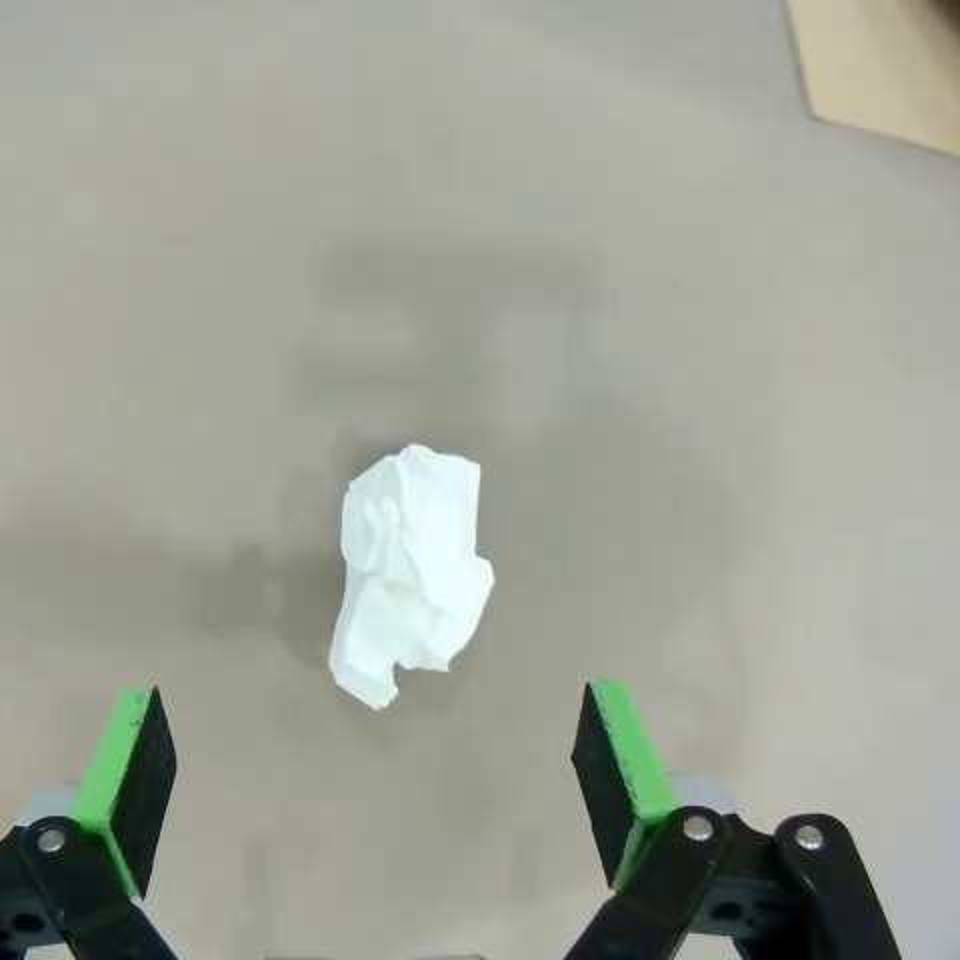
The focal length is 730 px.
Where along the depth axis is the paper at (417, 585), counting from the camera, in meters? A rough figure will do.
about 0.20m
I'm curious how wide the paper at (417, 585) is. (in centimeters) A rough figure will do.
about 4cm
